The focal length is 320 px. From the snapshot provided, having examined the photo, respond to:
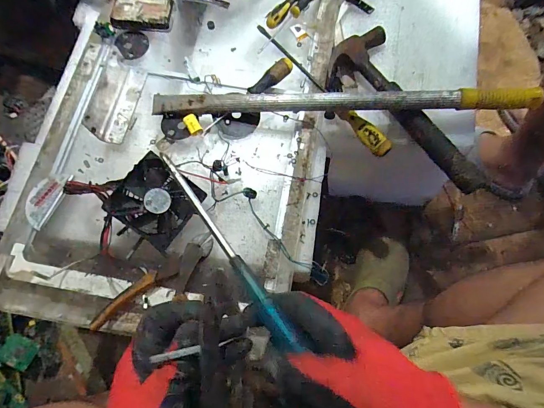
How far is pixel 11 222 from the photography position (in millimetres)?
455

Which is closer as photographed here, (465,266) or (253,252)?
(253,252)

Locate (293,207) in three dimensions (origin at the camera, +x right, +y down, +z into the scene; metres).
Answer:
(0.031, 0.005, 0.454)

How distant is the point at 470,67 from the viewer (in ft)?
1.614

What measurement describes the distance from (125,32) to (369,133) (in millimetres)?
439

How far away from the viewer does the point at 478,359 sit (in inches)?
11.91

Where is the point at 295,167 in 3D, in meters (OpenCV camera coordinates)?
(0.035, -0.054, 0.471)

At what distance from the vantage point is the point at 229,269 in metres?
0.429

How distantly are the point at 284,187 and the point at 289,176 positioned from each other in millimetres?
18

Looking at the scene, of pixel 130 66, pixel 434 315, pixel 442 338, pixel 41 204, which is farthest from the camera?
pixel 130 66

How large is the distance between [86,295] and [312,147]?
37.0 centimetres

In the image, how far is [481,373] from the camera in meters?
0.298

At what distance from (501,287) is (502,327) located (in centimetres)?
5.4

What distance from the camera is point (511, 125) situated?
78.3 cm

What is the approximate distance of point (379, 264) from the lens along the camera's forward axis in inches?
25.34

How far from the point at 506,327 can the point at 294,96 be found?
0.368 meters

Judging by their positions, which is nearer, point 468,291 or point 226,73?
point 468,291

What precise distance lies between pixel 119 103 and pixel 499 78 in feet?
3.119

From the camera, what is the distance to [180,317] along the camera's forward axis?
0.275 meters

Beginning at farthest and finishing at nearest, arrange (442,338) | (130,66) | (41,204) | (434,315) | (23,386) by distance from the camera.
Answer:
(23,386), (130,66), (41,204), (434,315), (442,338)

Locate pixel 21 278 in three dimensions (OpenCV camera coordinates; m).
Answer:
(-0.330, 0.099, 0.428)

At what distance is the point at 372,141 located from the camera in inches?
18.30

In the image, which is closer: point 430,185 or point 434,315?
point 434,315
